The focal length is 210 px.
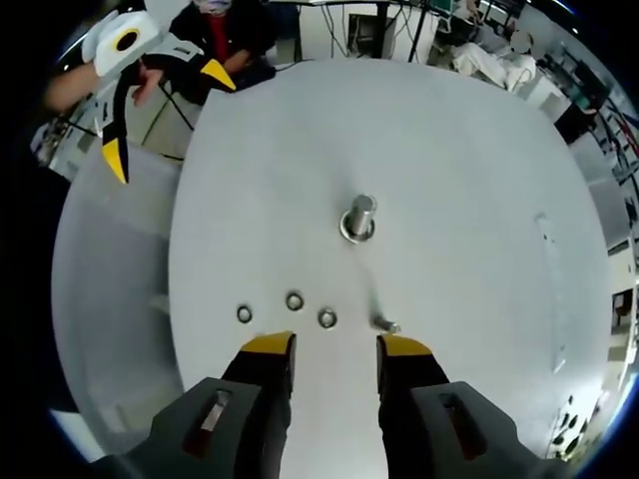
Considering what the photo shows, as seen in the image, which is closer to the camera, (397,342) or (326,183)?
(397,342)

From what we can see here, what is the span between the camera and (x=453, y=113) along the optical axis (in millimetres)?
285

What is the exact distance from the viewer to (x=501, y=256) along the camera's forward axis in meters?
0.208

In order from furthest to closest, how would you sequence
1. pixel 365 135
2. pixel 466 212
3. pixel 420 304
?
pixel 365 135, pixel 466 212, pixel 420 304

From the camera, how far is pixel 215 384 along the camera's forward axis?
0.191ft

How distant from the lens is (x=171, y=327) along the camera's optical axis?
197mm

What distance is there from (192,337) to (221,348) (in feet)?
0.137

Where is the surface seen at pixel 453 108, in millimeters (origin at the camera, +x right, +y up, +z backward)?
(246, 264, -290)

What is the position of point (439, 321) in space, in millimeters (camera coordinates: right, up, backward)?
(121, -82, -192)

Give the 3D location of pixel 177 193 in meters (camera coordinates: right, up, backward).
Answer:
(-0.220, 0.076, -0.249)

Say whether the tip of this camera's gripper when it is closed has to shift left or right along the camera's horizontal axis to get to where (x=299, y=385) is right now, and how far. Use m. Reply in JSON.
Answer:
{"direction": "left", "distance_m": 0.032}

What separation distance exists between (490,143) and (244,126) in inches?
16.96

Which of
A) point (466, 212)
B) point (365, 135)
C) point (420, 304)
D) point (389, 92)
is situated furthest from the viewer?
point (389, 92)

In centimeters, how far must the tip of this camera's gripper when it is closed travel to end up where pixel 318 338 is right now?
7.5

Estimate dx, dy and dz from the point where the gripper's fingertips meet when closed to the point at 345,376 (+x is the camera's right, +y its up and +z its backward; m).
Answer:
(0.015, -0.070, -0.055)

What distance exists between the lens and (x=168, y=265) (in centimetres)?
22.3

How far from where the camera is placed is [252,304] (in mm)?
204

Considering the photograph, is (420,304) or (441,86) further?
(441,86)

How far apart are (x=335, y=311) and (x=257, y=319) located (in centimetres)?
8.1

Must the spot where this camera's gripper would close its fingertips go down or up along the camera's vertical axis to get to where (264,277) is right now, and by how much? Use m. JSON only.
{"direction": "up", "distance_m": 0.027}

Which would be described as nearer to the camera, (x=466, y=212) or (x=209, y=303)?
(x=209, y=303)

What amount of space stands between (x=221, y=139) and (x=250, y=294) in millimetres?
244

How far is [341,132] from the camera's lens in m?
0.265

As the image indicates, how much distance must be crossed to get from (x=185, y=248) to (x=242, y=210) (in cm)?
9.1

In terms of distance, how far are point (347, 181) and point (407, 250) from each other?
0.347 ft

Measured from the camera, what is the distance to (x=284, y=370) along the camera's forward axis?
7.6 centimetres

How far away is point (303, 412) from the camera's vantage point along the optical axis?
0.554 ft
